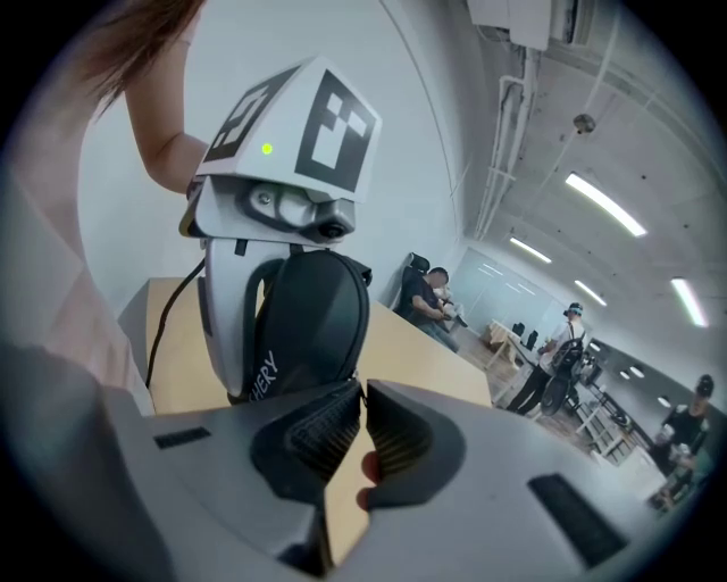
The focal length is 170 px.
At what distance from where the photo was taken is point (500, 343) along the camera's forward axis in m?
3.47

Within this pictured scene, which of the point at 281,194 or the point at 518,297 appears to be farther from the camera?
the point at 518,297

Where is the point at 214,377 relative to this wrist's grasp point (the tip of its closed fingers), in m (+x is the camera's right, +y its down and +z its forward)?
(-0.260, 0.096, 0.120)

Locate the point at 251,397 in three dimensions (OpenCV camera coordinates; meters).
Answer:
(-0.086, 0.079, 0.105)

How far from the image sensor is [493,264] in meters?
4.14

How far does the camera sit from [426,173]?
1.22m

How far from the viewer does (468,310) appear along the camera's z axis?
175.98 inches

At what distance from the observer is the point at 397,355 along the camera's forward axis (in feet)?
1.90

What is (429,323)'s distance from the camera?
62.27 inches

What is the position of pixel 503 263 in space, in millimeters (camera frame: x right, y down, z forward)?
(3863, -852, 3987)

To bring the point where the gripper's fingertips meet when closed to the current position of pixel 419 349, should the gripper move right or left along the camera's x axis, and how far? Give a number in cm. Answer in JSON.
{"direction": "right", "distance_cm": 23.8}

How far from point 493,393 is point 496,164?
3.13 meters

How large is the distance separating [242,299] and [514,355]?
5136 millimetres

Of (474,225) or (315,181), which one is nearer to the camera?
(315,181)

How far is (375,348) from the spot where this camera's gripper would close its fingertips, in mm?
471

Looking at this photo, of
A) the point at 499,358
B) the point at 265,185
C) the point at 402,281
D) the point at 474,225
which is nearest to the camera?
the point at 265,185

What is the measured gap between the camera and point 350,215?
11.9 centimetres

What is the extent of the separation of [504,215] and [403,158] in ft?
14.81

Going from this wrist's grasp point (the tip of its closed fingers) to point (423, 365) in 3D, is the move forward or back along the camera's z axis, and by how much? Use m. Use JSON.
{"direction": "forward", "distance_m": 0.478}

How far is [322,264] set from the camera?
0.354ft

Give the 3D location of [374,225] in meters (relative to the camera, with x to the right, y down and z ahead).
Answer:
(0.061, -0.454, 1.098)

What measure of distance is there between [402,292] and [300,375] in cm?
166.5

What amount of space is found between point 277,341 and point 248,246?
6.5 cm

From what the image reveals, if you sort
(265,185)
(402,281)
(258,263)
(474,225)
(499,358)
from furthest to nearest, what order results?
(474,225), (499,358), (402,281), (258,263), (265,185)

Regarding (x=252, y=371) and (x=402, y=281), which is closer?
(x=252, y=371)

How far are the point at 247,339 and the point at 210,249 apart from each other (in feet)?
0.20

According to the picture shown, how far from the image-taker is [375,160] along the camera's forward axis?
2.565ft
